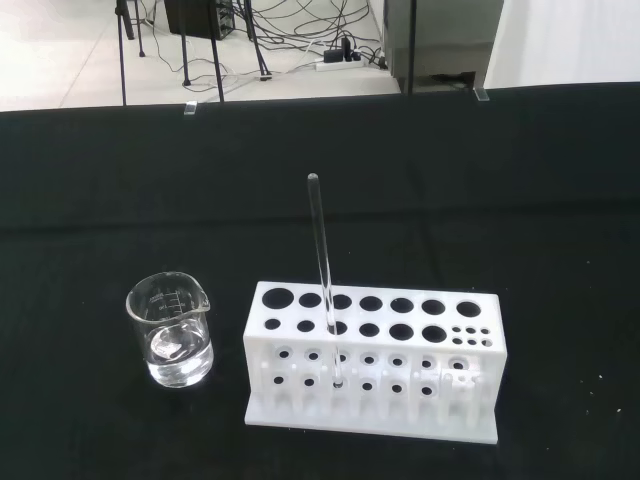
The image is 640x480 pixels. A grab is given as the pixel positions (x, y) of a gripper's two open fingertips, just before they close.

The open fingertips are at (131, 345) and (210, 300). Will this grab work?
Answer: Yes

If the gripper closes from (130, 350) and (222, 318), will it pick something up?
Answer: Yes

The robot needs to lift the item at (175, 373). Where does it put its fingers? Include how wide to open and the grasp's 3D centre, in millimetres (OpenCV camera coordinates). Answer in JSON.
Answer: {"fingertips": [[121, 331], [217, 303]], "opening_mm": 90, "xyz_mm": [-145, 72, 581]}

